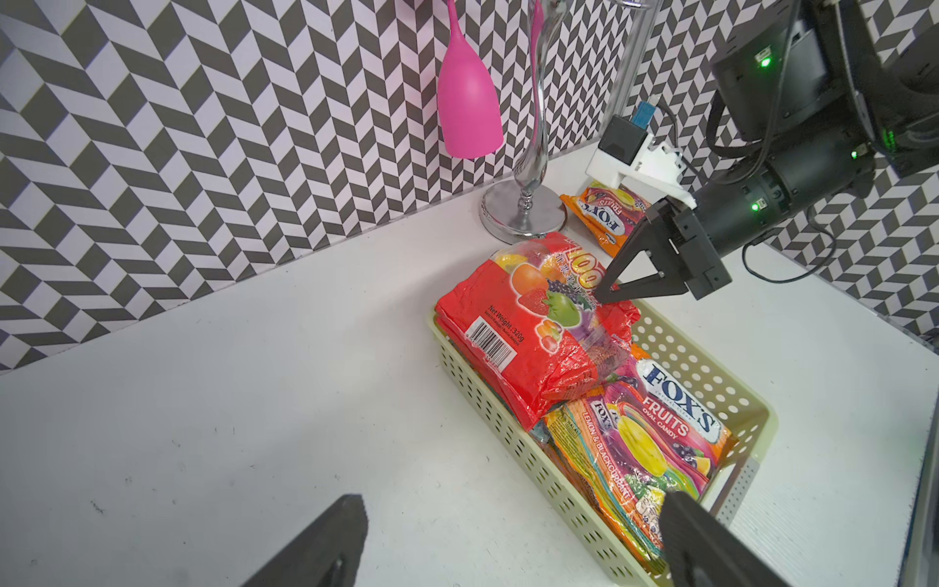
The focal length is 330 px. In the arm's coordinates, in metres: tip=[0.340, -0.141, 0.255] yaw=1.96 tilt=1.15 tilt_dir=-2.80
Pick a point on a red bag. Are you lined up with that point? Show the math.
Red bag: pixel (518, 326)
Spot straight below the gripper: (466, 563)
Gap right in the picture ≈ 0.038 m
Gap up in the picture ≈ 0.158 m
Picture right, in the arm's axes = (cos(yaw), sin(yaw)) = (cos(1.96), sin(1.96)) = (-0.379, 0.925)
Picture up, in the arm's axes = (-sin(yaw), cos(yaw)) = (-0.925, -0.379)
Move = gap right · picture right + gap up · picture up = 0.038 · (-0.379, 0.925) + 0.158 · (-0.925, -0.379) = (-0.161, -0.025) m
New position = tip + move = (0.340, -0.141) + (-0.161, -0.025) = (0.179, -0.166) m
Length of the move = √((-0.161)² + (-0.025)²) = 0.163 m
Lined up (within 0.02 m)? 0.163 ≥ 0.02, so no
